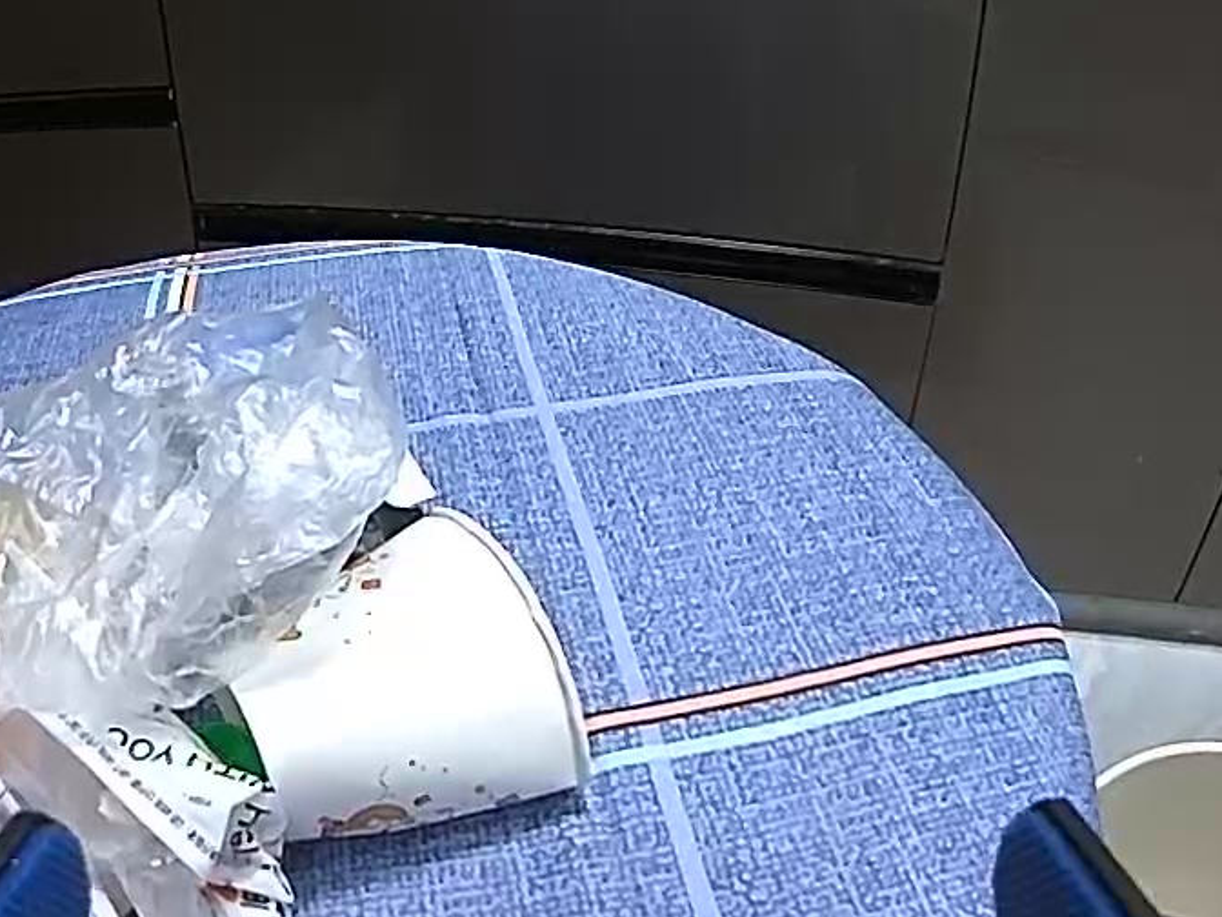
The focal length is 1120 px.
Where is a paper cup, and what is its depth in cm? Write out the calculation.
Position in the image: (419, 695)
Edges: (257, 751), (553, 630)
Apparent size = sqrt((553 - 257)^2 + (751 - 630)^2) = 320 px
True size ≈ 8.0 cm
Distance from the camera = focal length * true size / apparent size = 1120 * 8.0 / 320 = 28.0 cm
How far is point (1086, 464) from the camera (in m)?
0.97
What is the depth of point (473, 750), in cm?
27.0
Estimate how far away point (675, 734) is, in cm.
30.8
